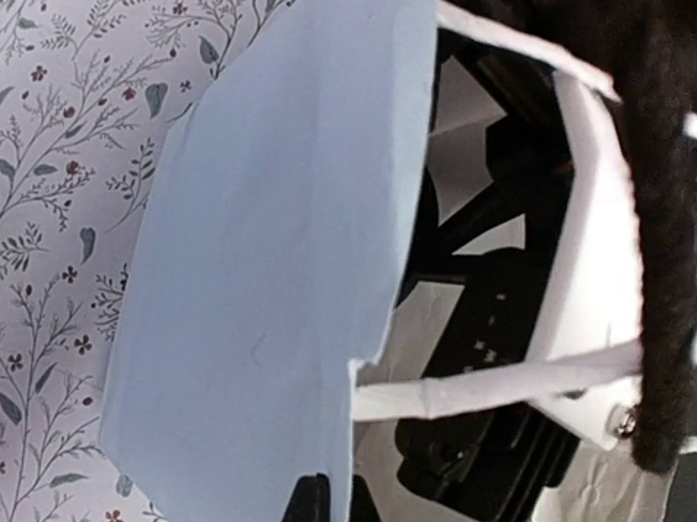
[request] What's the z-distance of the spot at [237, 18] from the camera (inches)?
[reply] 15.7 in
[request] Give the depth of the spot at [437, 244] relative to the camera. Answer in inches.
[reply] 7.8 in
[request] Let me know the depth of the spot at [577, 369]. Answer in inches.
[reply] 3.0 in
